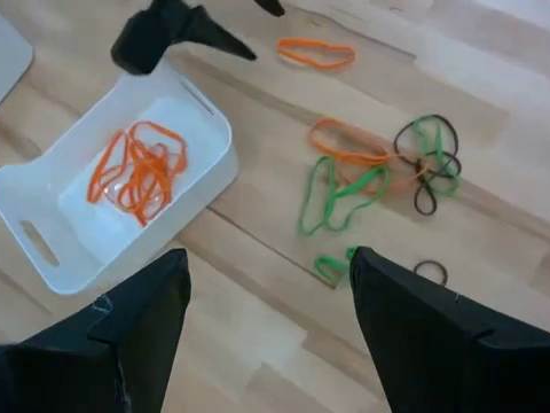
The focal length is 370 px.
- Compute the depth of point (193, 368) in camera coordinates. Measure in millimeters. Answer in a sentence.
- The distance from the camera to point (193, 368) is 336 millimeters.
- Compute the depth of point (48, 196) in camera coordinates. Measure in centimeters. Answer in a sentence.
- From the lens, point (48, 196) is about 36.6 centimeters away.
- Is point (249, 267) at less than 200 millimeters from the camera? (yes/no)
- No.
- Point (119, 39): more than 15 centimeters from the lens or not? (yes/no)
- Yes.
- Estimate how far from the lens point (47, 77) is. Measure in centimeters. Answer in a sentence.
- In this image, the depth of point (47, 77) is roughly 41.4 centimeters.
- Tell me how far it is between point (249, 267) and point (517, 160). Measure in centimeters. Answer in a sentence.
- The estimated distance from point (517, 160) to point (249, 267) is 25.5 centimeters.
